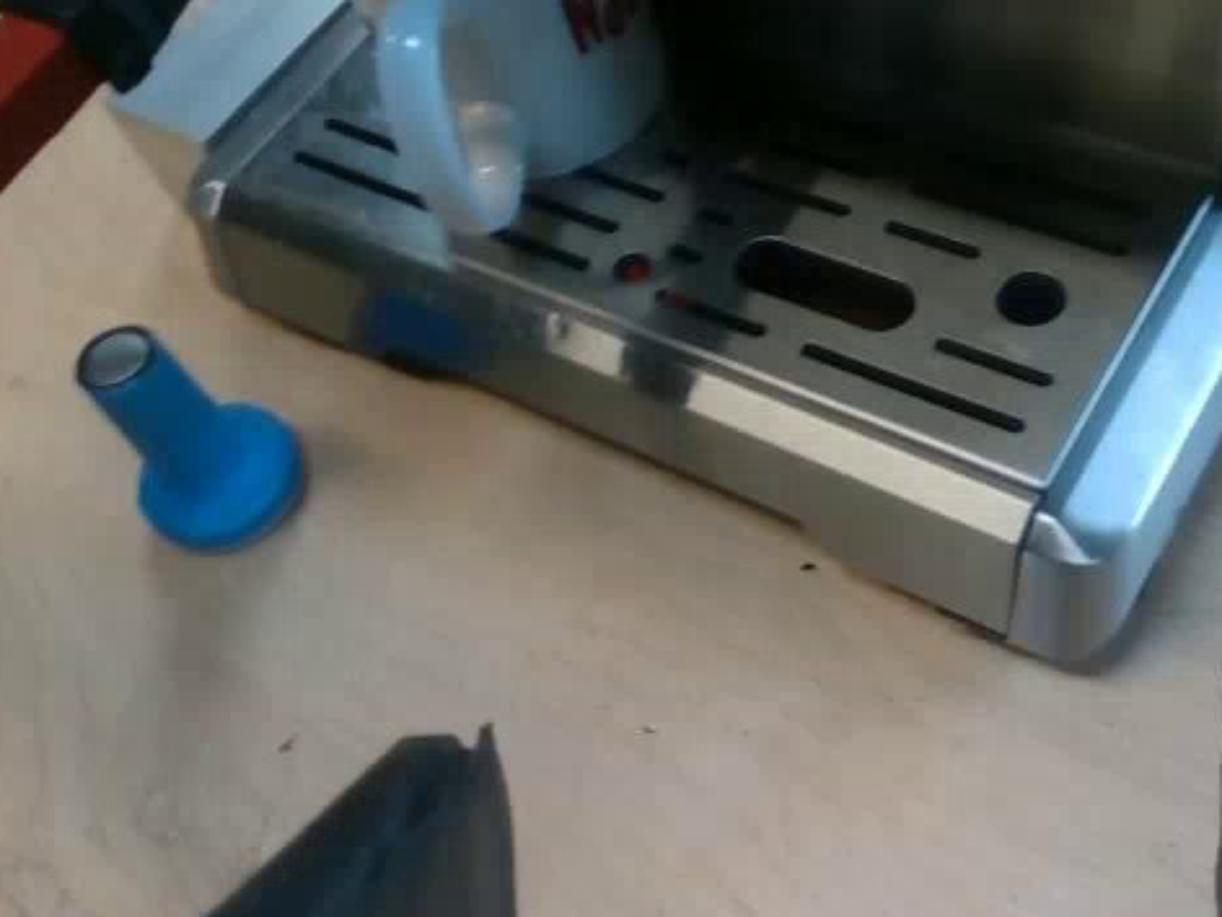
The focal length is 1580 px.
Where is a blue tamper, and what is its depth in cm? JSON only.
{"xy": [192, 446], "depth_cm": 46.6}
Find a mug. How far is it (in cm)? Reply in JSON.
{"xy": [503, 19], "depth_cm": 42.7}
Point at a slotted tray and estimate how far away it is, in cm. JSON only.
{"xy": [827, 369], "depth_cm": 42.1}
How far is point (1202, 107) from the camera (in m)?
0.419
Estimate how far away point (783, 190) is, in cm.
45.9
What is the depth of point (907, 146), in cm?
46.0
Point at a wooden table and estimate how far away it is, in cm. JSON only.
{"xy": [749, 718], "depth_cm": 43.2}
